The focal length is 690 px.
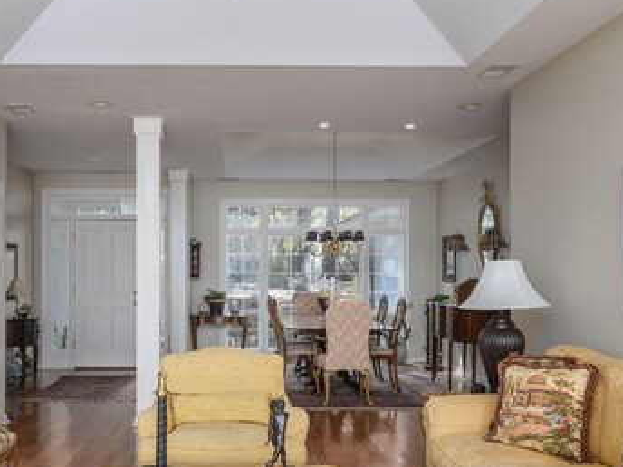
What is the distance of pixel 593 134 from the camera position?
403 centimetres

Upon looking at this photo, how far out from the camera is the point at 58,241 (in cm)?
877

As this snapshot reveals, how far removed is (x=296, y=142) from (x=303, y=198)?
164cm

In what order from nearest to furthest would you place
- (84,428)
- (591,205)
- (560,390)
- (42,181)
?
(560,390) → (591,205) → (84,428) → (42,181)

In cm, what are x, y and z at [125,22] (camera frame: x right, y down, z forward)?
(-112, -127, 411)

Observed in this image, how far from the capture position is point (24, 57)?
4.11 metres

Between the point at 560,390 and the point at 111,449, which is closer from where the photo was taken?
the point at 560,390

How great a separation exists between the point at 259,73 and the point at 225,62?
0.96 ft

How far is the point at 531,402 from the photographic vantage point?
3323mm

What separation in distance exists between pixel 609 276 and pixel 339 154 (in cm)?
530

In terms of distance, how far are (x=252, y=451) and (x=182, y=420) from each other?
583mm

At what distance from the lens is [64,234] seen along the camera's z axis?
347 inches

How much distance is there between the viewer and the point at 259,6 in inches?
166

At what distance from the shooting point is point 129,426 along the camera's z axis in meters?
5.53

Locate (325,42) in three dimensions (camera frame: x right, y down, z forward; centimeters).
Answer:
(7, -116, 431)

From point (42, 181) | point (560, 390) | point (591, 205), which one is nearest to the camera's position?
point (560, 390)

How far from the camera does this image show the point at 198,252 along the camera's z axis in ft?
31.2

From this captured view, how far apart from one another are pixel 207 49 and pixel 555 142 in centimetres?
220

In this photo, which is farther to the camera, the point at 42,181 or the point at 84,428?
the point at 42,181

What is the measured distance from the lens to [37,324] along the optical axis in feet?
24.7

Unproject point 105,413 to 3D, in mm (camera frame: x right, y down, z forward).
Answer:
(-1856, 1630, 5972)

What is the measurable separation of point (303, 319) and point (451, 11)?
4599 millimetres
